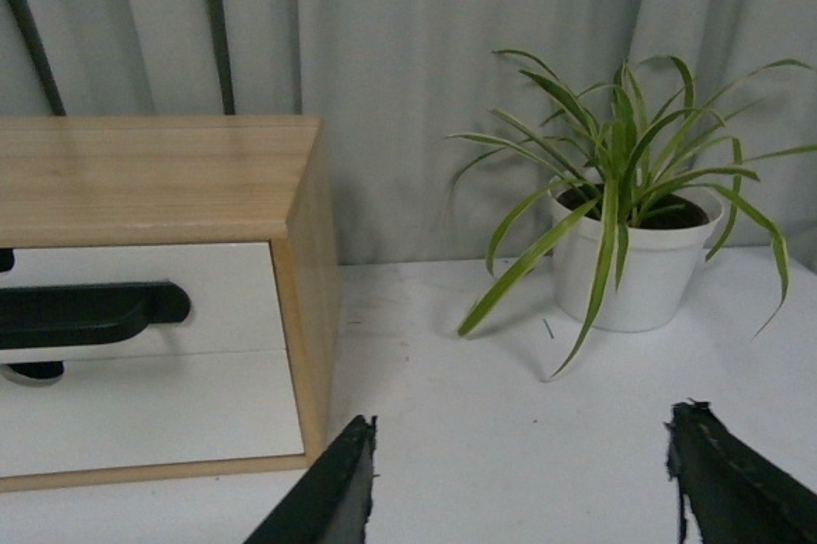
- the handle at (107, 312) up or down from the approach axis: down
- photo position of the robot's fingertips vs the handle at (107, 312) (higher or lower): lower
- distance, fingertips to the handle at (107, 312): 0.290 m
